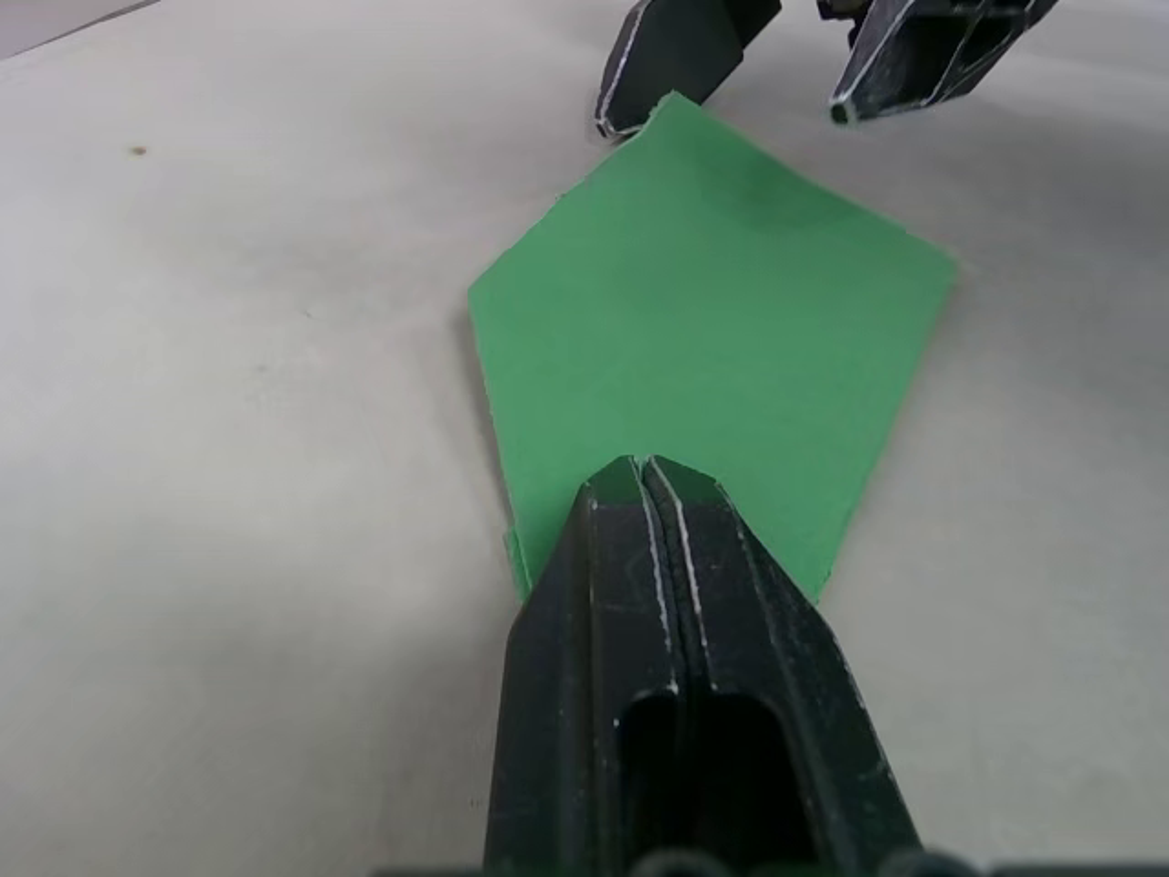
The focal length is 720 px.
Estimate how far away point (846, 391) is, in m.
0.12
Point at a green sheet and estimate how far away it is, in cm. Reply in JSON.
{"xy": [704, 311], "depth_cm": 12.5}
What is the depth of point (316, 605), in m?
0.09
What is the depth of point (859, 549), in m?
0.10
